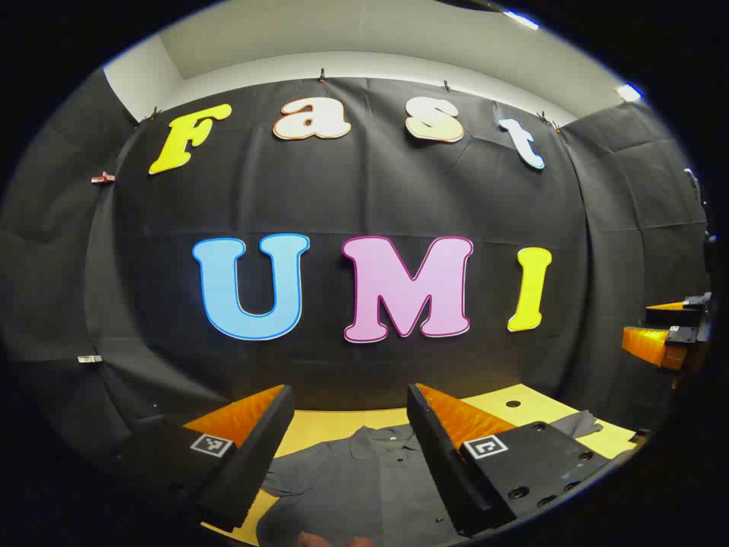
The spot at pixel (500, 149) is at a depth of 24 inches.
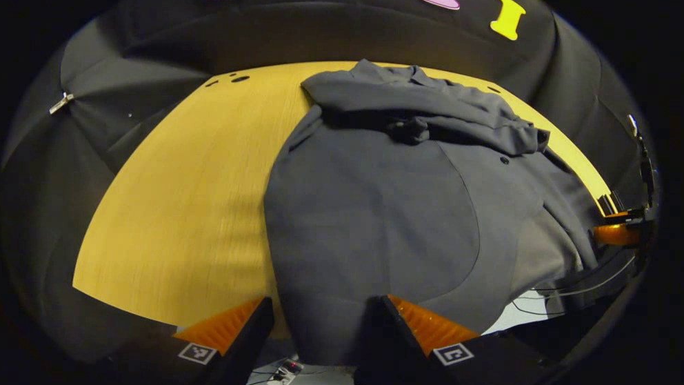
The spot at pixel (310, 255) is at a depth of 6 inches.
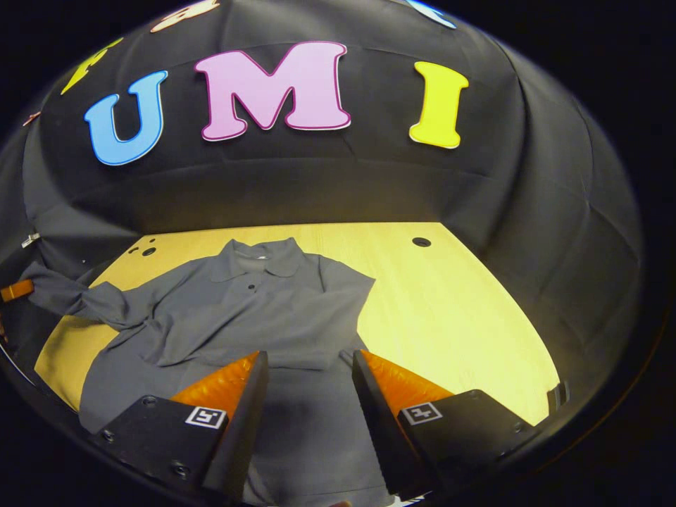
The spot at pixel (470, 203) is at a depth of 26 inches.
